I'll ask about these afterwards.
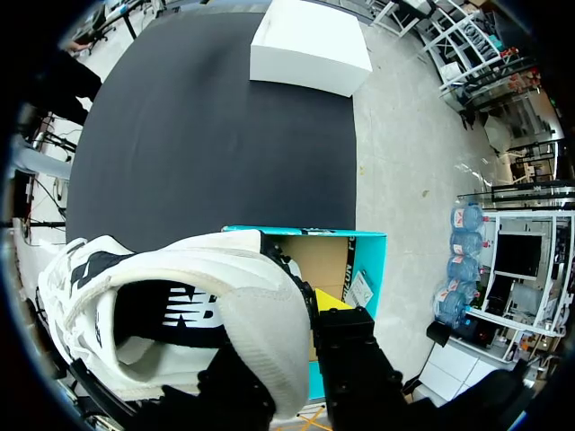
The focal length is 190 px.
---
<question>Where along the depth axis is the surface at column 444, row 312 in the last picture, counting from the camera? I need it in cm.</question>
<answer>145.4 cm</answer>
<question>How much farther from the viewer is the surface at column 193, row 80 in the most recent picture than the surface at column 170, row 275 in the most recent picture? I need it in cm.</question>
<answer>29.3 cm</answer>
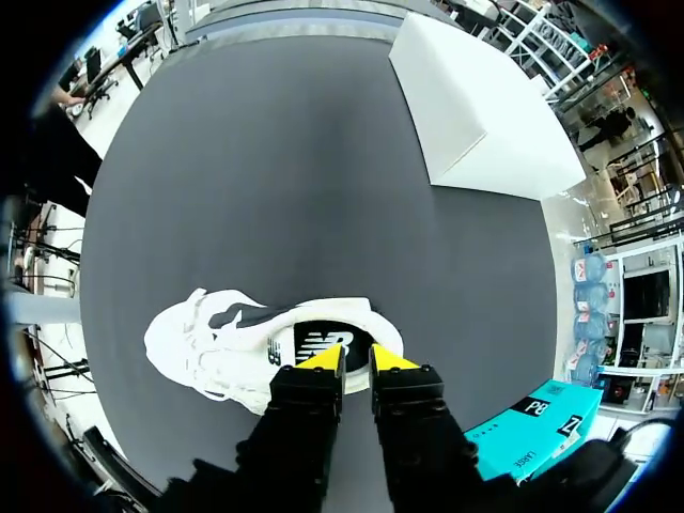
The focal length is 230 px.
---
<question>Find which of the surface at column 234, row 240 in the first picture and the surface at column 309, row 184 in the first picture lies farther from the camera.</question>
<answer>the surface at column 309, row 184 in the first picture</answer>
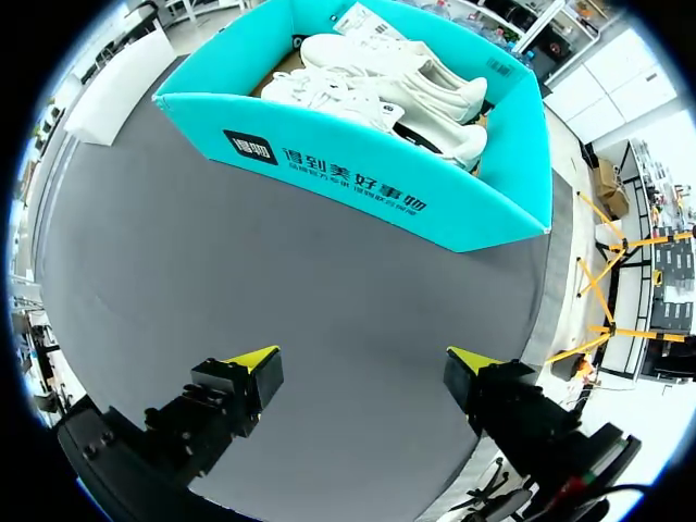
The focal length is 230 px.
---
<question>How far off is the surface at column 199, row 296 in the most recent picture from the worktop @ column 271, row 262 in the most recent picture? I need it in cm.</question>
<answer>11.8 cm</answer>
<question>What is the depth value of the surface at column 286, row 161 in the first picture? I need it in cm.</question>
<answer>43.8 cm</answer>
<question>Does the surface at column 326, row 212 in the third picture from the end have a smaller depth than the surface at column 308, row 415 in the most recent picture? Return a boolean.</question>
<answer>false</answer>
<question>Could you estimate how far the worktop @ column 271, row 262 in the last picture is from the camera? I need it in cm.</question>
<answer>26.4 cm</answer>
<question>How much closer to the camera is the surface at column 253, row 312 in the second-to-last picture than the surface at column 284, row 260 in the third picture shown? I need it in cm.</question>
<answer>8.2 cm</answer>
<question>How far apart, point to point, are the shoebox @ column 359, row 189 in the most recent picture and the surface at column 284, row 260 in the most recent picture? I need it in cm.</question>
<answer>12.5 cm</answer>
